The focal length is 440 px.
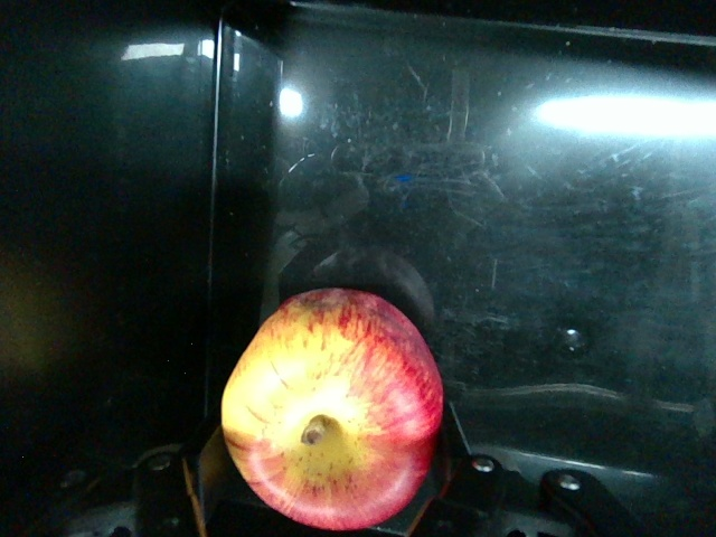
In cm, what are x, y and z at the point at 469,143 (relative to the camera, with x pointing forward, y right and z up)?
(15.7, 3.9, 4.7)

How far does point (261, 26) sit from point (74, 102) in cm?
7.9

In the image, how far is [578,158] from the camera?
153mm

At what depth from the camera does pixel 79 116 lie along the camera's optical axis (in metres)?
0.107

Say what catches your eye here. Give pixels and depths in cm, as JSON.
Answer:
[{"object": "apple", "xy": [330, 423], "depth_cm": 12.5}]

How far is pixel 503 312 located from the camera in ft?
0.559

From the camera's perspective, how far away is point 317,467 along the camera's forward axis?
0.411ft

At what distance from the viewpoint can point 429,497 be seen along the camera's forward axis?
0.192 meters

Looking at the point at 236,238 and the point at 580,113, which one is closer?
the point at 580,113

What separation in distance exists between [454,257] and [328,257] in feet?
0.163

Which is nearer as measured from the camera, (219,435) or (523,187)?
(219,435)

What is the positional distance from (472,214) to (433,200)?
0.015m

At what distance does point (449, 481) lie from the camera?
0.353 ft

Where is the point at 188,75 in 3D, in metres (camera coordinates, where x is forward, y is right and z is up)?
(0.147, -0.059, 0.067)

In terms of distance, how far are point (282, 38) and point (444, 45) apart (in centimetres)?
5.8

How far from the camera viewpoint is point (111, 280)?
0.419 feet

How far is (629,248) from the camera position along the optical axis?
0.519 feet

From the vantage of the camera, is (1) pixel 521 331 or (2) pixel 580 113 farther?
(1) pixel 521 331
